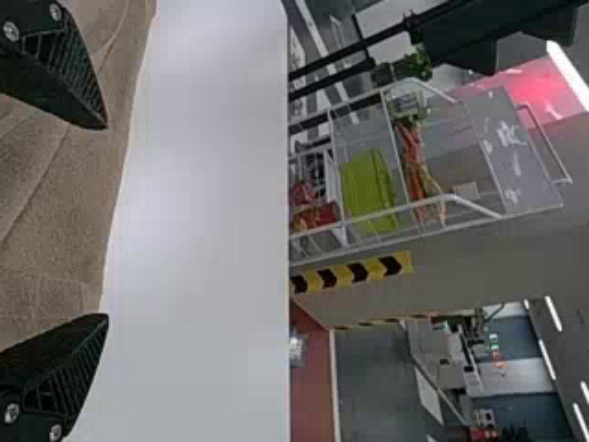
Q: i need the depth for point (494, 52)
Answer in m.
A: 2.142 m.
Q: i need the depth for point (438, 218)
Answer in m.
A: 1.717 m.
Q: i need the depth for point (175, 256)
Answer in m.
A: 0.390 m.
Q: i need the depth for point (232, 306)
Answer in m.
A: 0.463 m.
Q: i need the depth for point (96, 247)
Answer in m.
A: 0.283 m.
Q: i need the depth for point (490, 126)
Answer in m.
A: 1.930 m.
